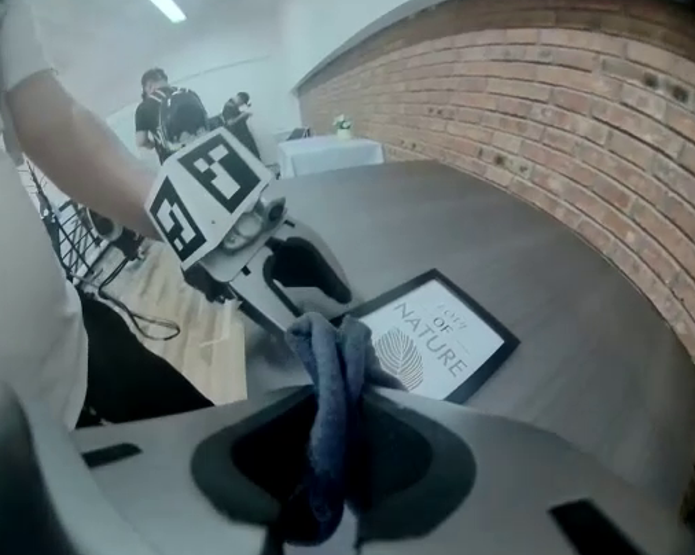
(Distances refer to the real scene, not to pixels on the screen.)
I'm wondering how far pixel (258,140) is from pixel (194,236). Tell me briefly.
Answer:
They're about 421.0 cm apart.
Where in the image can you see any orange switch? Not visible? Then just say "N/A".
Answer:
N/A
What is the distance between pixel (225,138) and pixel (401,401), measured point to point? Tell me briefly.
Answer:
20.3 cm or so.
